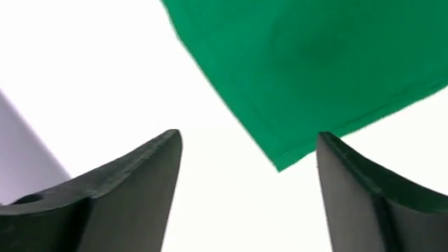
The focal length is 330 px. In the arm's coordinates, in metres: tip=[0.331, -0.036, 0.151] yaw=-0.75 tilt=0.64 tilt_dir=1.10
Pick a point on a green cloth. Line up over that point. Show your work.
Green cloth: at (328, 7)
Where the gripper would land: (287, 76)
Gap right in the picture ≈ 0.030 m
Gap up in the picture ≈ 0.055 m
Picture right, in the arm's axes = (cos(yaw), sin(yaw)) = (cos(-0.75), sin(-0.75)) = (0.732, -0.682)
Picture up, in the arm's axes = (-sin(yaw), cos(yaw)) = (0.682, 0.732)
Move = gap right × picture right + gap up × picture up = 0.030 × (0.732, -0.682) + 0.055 × (0.682, 0.732) = (0.059, 0.020) m
Target = tip + move = (0.331, -0.036) + (0.059, 0.020) = (0.390, -0.016) m
Length of the move = √(0.059² + 0.020²) = 0.062 m
Lined up already (within 0.02 m)? 0.062 ≥ 0.02, so no
